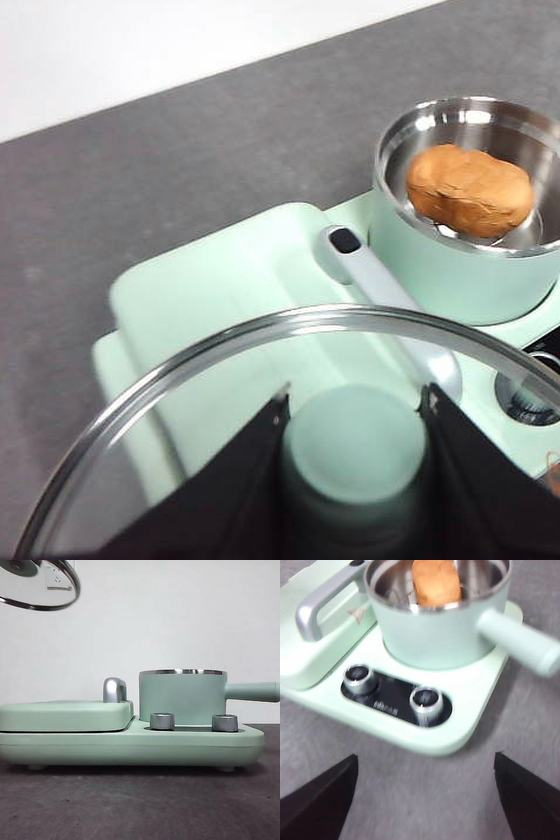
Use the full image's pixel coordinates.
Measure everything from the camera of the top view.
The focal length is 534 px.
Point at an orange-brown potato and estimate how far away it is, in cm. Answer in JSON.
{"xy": [471, 190], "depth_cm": 37.0}
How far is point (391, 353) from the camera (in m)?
0.31
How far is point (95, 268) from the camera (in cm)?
47.9
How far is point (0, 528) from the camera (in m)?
0.35
